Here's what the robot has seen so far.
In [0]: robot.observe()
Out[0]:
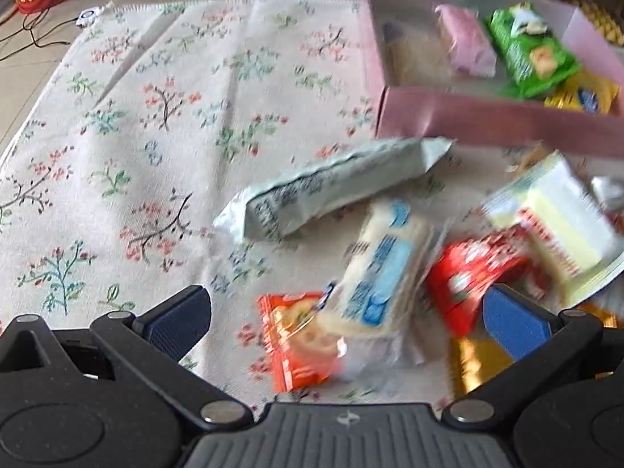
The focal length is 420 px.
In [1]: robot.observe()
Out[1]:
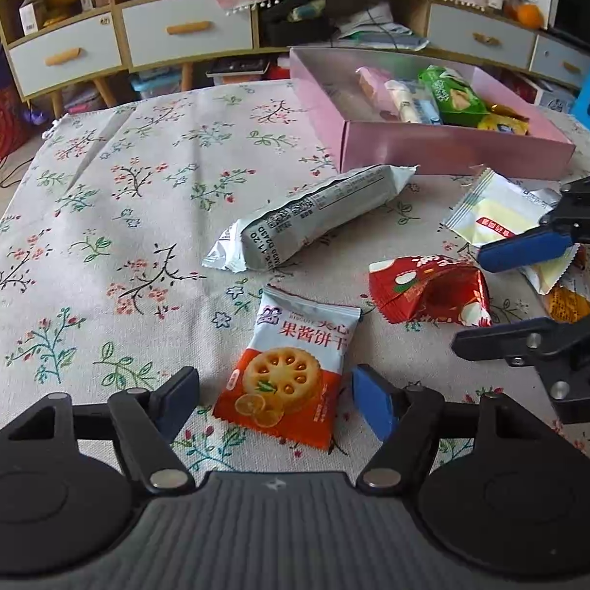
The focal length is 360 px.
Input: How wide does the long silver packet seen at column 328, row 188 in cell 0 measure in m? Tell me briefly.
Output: It's about 0.03 metres across.
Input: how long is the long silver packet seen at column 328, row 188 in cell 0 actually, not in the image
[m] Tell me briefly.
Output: Roughly 0.15 metres at its longest.
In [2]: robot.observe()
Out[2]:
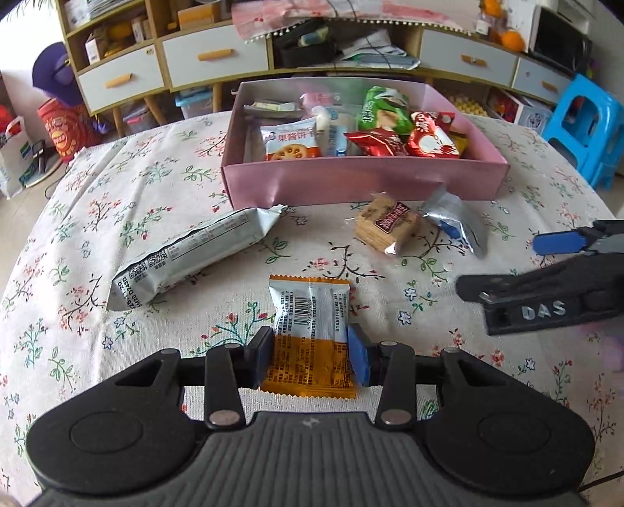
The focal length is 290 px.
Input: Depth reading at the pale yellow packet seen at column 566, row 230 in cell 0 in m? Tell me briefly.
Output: About 0.22 metres from the camera.
